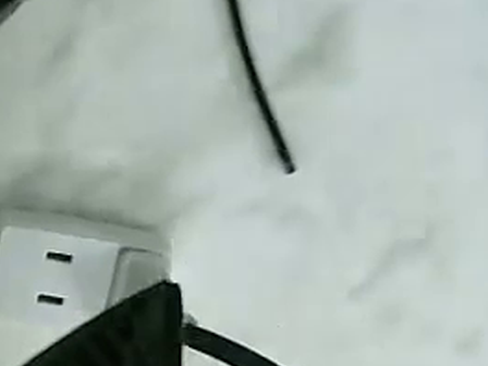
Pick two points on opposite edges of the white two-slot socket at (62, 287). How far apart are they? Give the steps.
Physical size ≈ 3.1 cm
Edge pixels: (57, 326), (74, 216)
Apparent size = √((74 - 57)² + (326 - 216)²) = 111 px
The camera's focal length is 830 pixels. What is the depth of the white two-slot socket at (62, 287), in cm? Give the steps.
Depth = focal length × physical size / apparent size = 830 × 3.1 / 111 = 23.2 cm
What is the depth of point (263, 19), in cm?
22.3
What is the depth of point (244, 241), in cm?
23.4
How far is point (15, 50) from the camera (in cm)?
21.6
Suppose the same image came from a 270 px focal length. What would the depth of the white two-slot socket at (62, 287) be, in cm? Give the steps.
Depth = focal length × physical size / apparent size = 270 × 3.1 / 111 = 7.5 cm
